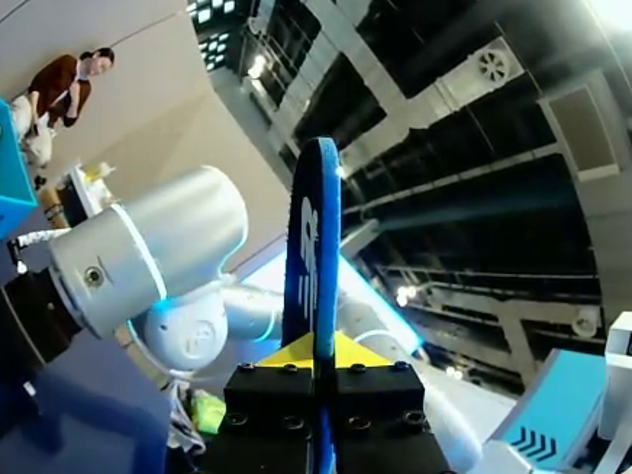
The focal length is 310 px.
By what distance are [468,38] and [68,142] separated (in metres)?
5.510

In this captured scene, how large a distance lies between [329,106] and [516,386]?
9344 millimetres

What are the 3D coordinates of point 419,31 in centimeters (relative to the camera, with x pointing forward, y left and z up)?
(429.8, -181.2, 361.1)

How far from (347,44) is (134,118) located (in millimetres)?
5048

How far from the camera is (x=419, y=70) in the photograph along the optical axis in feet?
15.871

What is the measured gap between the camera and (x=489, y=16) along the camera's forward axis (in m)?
3.258

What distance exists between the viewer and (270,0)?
6.001m

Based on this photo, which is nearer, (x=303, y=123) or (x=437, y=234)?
(x=437, y=234)

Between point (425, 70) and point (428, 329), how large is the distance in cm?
698.3

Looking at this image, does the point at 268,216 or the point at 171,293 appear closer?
the point at 171,293

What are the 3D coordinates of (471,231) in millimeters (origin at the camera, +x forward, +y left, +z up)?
(6165, -3431, 88)

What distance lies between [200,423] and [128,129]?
2.242 m

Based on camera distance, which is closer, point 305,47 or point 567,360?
point 567,360

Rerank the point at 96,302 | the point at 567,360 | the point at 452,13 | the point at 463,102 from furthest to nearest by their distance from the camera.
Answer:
1. the point at 463,102
2. the point at 452,13
3. the point at 567,360
4. the point at 96,302

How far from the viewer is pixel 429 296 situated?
824.5cm

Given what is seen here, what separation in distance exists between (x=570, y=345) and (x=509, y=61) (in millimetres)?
6265

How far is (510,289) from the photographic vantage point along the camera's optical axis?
6007 mm

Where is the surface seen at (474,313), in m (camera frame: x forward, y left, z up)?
(7.139, -4.136, -2.086)

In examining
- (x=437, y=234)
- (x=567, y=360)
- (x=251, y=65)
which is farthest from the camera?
(x=251, y=65)

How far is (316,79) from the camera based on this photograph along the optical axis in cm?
673.4

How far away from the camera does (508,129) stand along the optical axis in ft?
14.261

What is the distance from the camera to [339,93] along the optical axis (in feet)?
21.667

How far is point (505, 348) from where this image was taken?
22.766 feet
